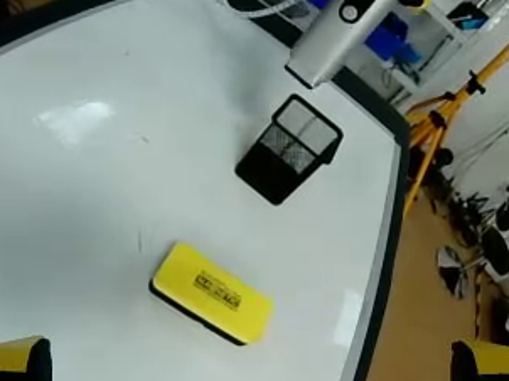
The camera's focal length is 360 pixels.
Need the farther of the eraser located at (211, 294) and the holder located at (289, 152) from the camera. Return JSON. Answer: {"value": "holder"}
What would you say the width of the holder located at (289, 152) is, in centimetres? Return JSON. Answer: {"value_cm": 7.2}
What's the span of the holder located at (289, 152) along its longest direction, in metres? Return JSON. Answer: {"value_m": 0.120}
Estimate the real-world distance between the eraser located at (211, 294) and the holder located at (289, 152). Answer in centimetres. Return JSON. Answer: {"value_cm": 17.1}
